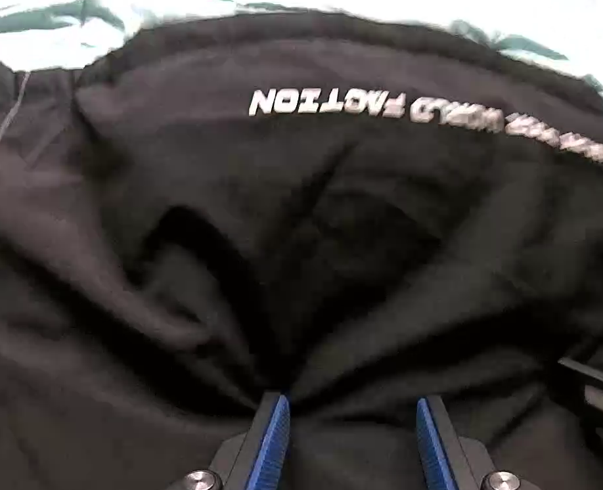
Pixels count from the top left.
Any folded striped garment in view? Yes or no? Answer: no
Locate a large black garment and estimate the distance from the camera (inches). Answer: (x=337, y=217), 5 in
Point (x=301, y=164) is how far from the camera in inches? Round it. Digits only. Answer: 5
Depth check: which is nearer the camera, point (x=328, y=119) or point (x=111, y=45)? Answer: point (x=328, y=119)
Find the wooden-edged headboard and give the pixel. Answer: can't see any wooden-edged headboard
